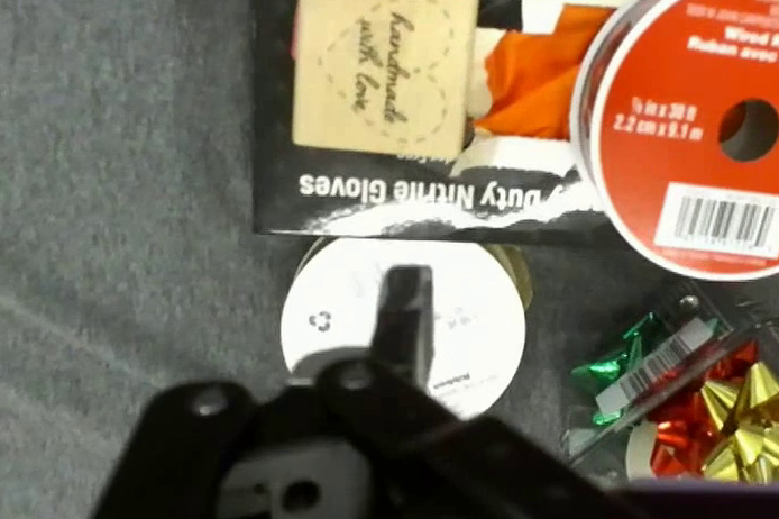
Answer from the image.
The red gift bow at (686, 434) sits thirty centimetres from the camera.
